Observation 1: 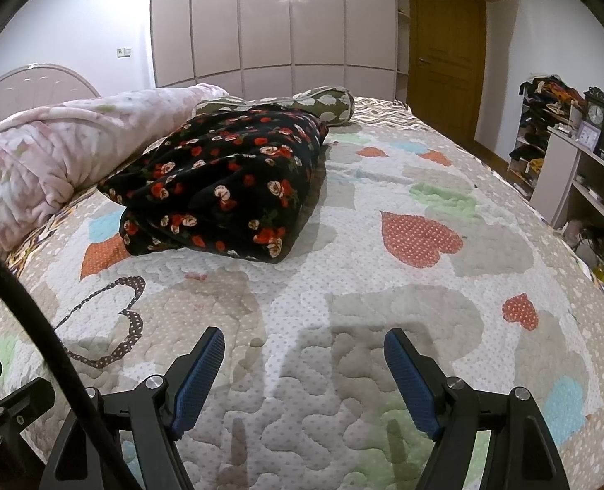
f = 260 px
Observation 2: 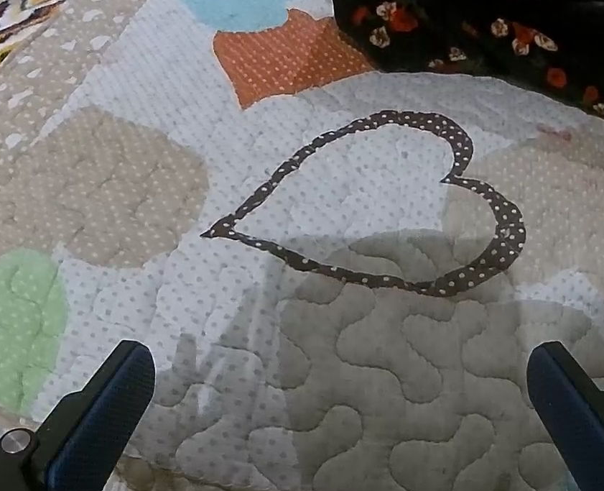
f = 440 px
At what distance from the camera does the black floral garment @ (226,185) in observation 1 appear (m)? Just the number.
0.199
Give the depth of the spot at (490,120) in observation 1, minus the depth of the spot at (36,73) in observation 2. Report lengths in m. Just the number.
1.797
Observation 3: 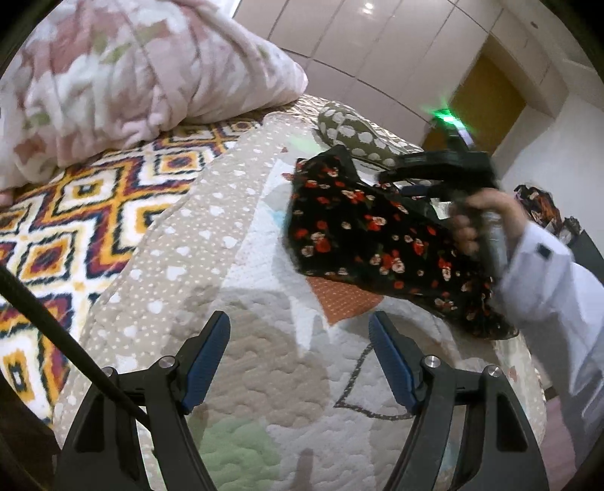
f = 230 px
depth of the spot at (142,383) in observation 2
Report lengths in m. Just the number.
0.110
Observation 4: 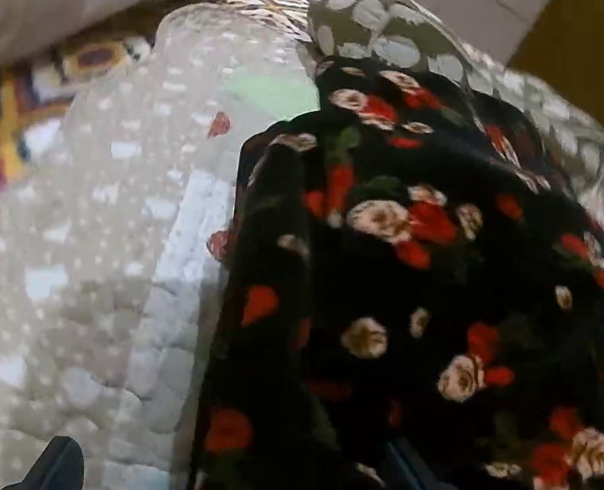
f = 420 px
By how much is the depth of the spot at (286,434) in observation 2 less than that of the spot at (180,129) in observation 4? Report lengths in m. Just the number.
0.120
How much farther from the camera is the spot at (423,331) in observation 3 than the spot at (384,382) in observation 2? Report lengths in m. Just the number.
0.127
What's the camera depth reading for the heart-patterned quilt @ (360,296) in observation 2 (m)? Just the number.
0.167
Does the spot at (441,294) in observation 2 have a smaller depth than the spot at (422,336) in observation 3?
Yes.
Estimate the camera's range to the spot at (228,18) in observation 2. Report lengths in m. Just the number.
0.280
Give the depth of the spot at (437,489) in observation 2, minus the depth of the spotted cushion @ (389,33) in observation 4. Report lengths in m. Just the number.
-0.227
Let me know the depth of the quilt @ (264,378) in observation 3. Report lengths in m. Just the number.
0.167
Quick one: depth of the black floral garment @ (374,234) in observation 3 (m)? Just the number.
0.248
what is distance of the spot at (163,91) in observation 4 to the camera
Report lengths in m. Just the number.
0.287
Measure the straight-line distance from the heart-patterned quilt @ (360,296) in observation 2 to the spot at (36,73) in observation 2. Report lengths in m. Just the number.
0.269
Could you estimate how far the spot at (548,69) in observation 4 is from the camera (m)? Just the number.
2.172
